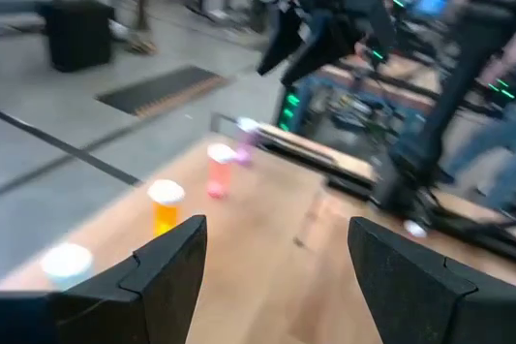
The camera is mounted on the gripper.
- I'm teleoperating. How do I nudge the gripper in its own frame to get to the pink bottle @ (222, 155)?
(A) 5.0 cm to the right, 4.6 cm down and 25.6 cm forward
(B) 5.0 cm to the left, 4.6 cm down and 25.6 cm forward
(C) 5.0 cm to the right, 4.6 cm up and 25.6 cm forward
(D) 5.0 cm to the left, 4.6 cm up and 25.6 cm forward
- (B) 5.0 cm to the left, 4.6 cm down and 25.6 cm forward
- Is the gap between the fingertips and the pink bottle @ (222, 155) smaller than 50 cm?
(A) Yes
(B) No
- (A) Yes
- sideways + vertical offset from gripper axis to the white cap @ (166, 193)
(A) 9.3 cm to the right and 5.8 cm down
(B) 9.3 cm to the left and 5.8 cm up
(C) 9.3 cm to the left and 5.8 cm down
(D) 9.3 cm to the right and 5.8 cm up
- (C) 9.3 cm to the left and 5.8 cm down
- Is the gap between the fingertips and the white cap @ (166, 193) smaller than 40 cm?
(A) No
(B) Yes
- (B) Yes
